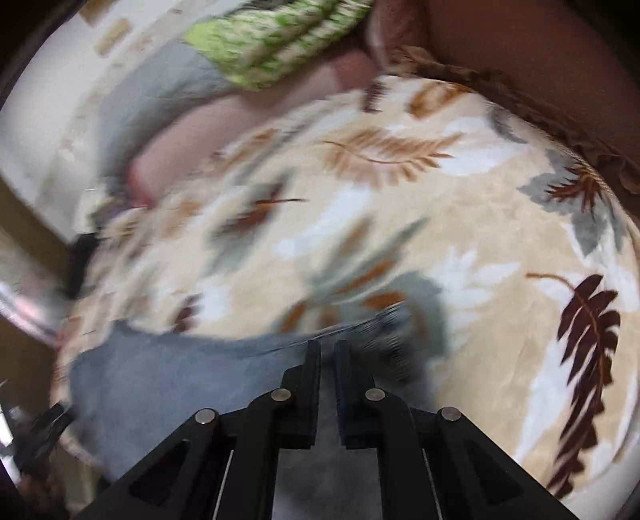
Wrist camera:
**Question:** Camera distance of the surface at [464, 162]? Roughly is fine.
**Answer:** Approximately 19 cm.

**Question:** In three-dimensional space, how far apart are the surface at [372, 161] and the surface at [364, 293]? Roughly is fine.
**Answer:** Approximately 17 cm.

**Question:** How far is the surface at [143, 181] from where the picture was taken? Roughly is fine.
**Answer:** Approximately 55 cm.

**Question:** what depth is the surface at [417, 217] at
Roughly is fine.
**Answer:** Approximately 18 cm.

